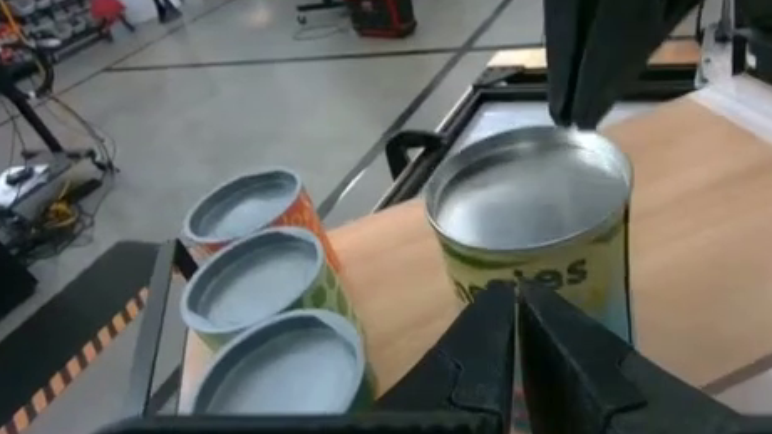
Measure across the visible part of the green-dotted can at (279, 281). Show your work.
Actual size ≈ 6.6 cm
Edges: (182, 299), (334, 272)
Size in the image = √((334 − 182)² + (299 − 272)²) = 154 px
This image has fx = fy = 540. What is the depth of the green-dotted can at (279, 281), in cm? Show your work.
Depth = focal length × actual size / size in the image = 540 × 6.6 / 154 = 23.1 cm
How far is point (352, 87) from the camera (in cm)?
314.4
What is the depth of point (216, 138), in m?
3.026
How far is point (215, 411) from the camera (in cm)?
18.9
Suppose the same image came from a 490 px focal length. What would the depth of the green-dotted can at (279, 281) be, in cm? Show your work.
Depth = focal length × actual size / size in the image = 490 × 6.6 / 154 = 21.0 cm
